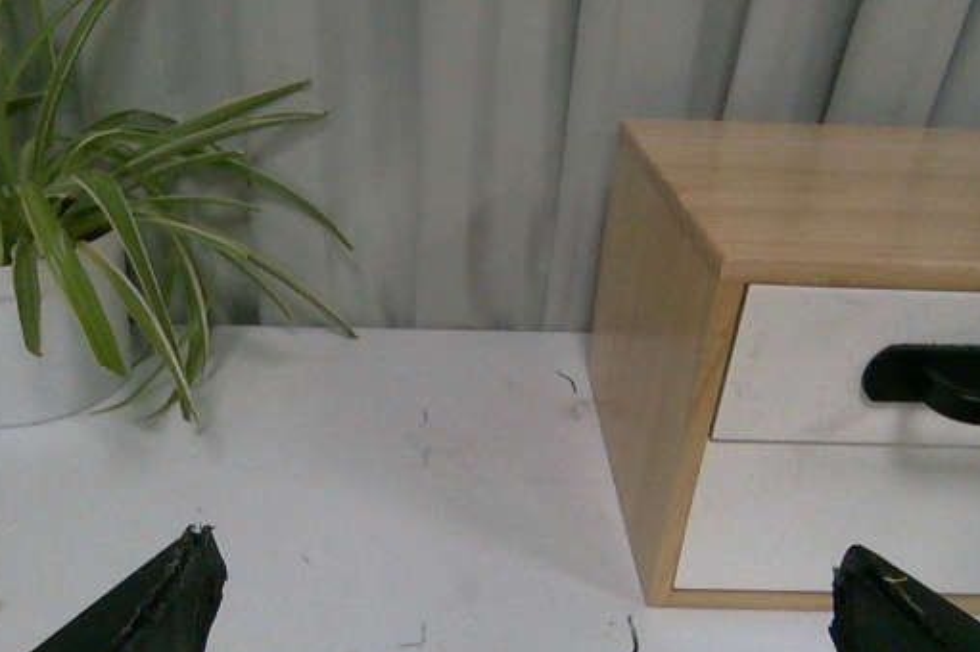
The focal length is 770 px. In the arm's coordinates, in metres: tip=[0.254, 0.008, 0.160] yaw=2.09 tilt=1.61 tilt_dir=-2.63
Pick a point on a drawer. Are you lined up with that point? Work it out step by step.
Drawer: at (800, 355)
Where the gripper would land if lowered vertically: below the picture
Gap right in the picture ≈ 0.151 m
Gap up in the picture ≈ 0.222 m
Picture right, in the arm's axes = (cos(yaw), sin(yaw)) = (cos(2.09), sin(2.09)) = (-0.496, 0.868)
Picture up, in the arm's axes = (-sin(yaw), cos(yaw)) = (-0.868, -0.496)
Move = gap right * picture right + gap up * picture up = 0.151 * (-0.496, 0.868) + 0.222 * (-0.868, -0.496) = (-0.268, 0.021) m
Goal = tip + move = (0.254, 0.008) + (-0.268, 0.021) = (-0.014, 0.029) m
Length of the move = sqrt((-0.268)^2 + 0.021^2) = 0.269 m
Lined up (within 0.02 m)? 0.269 >= 0.02, so no
